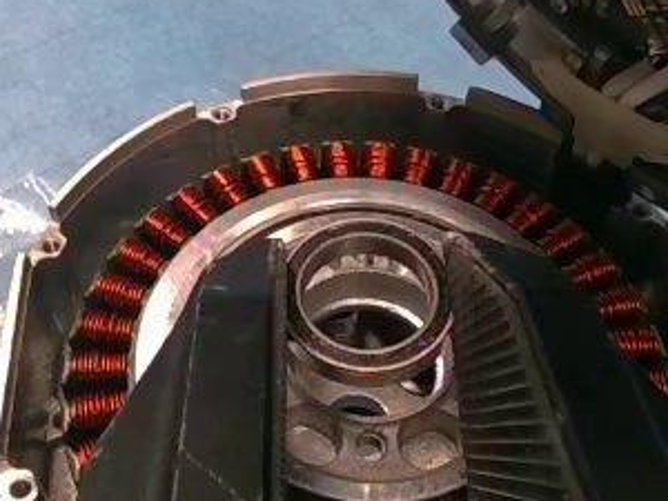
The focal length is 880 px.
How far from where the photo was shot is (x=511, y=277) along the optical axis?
0.089 metres

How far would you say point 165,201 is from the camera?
0.436ft

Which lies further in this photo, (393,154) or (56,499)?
(393,154)

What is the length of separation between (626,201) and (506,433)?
5.9 centimetres

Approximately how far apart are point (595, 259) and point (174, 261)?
0.195 feet

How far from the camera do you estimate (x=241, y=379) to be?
0.236 feet

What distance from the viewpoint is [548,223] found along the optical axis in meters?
0.132

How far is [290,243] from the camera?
12.4 centimetres

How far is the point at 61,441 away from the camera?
10.9cm

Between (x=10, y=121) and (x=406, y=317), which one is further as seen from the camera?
(x=10, y=121)

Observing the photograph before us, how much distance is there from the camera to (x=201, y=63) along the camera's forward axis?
19.9 centimetres

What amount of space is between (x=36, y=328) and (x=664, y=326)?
84 mm

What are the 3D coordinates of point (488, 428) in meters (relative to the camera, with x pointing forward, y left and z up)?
(0.087, -0.015, -0.017)

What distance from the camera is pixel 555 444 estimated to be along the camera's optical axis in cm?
7.0

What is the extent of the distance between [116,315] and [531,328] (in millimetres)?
62

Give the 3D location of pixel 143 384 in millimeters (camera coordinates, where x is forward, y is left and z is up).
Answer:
(73, 16, -11)

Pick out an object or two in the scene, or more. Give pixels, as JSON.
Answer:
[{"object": "small metal ring", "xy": [366, 297]}]

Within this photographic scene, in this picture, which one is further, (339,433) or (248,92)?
(248,92)
